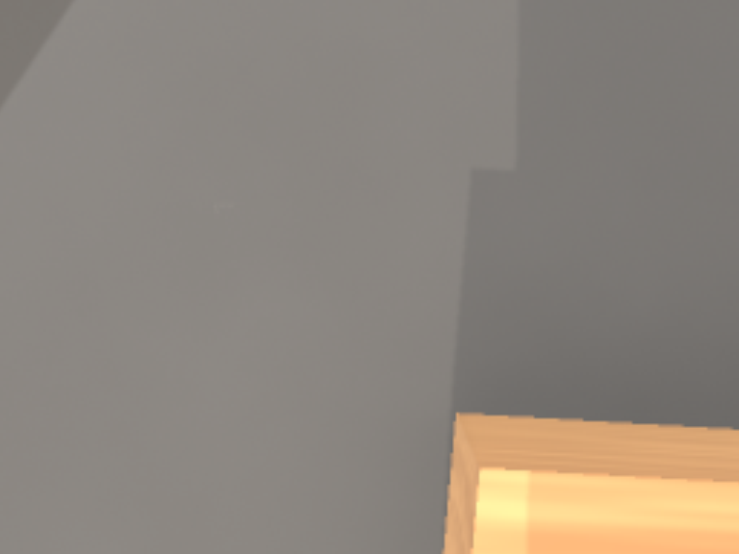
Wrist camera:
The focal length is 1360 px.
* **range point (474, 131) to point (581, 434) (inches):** 2.4
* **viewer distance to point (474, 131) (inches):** 10.3
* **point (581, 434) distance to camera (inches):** 10.4
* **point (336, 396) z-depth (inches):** 10.6
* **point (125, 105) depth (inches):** 10.1
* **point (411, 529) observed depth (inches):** 10.8
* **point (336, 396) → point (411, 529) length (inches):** 1.3
